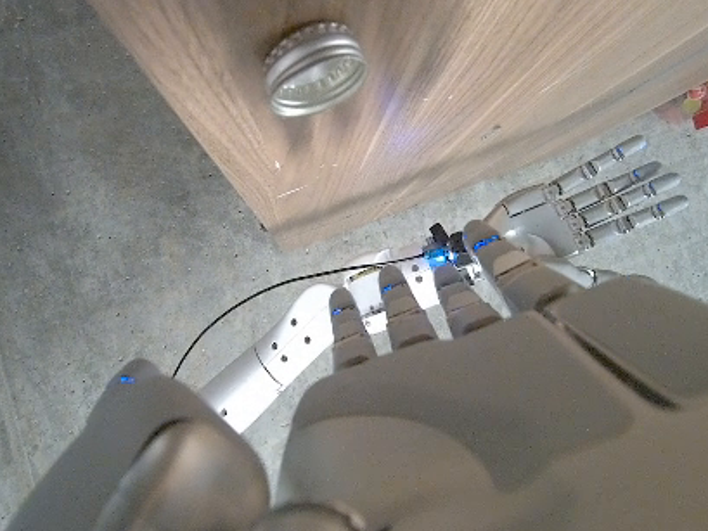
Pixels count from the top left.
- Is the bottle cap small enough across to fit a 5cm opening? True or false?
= True
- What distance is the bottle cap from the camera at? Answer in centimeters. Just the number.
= 12.9
